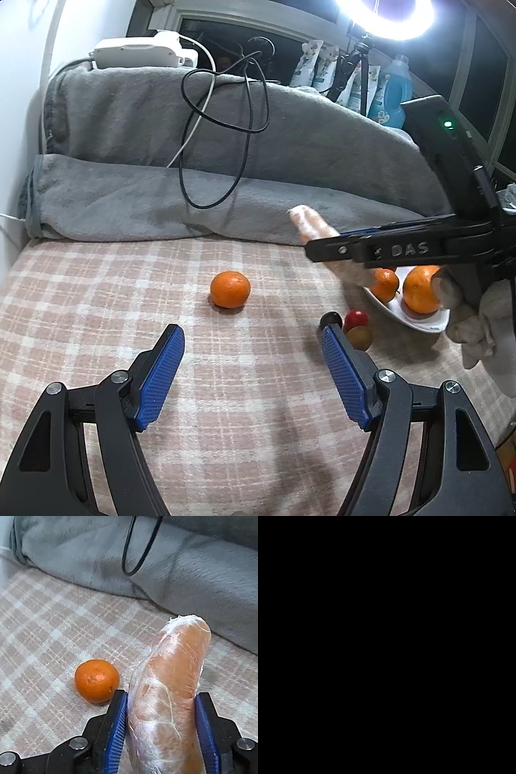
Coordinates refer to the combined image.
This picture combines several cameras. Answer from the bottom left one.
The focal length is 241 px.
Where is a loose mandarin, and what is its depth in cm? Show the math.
Position in the image: (96, 680)
Edge pixels: (83, 698), (108, 661)
Size in the image = √((108 − 83)² + (698 − 661)²) = 45 px
Real size ≈ 3.6 cm
Depth = focal length × real size ÷ size in the image = 241 × 3.6 ÷ 45 = 19.3 cm
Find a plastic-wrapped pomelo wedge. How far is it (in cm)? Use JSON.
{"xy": [171, 707], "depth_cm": 10.3}
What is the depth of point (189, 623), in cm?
12.6
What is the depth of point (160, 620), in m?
0.233
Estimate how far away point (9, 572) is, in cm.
33.4
